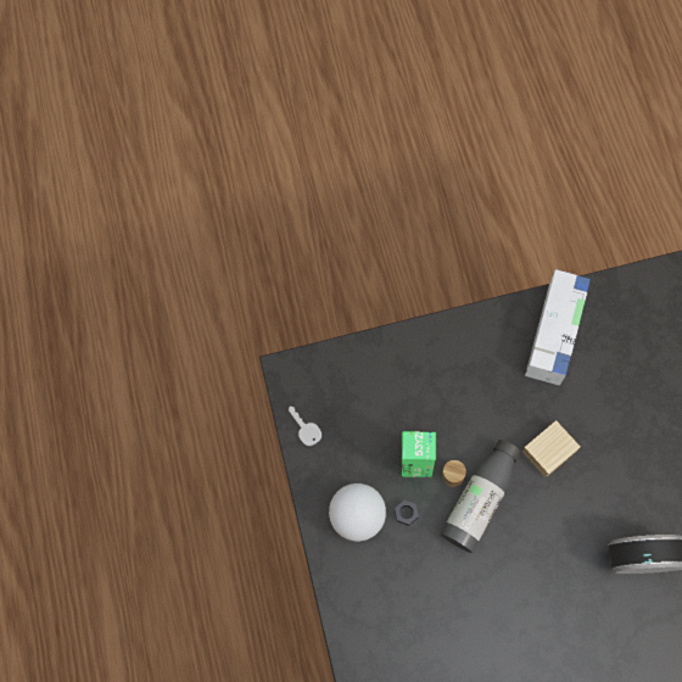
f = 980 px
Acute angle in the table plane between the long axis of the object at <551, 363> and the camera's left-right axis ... 73°
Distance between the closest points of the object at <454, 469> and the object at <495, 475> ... 0.7 cm
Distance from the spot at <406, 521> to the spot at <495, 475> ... 11.9 cm
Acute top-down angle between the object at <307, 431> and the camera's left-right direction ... 54°
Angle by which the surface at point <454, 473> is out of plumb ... 89°
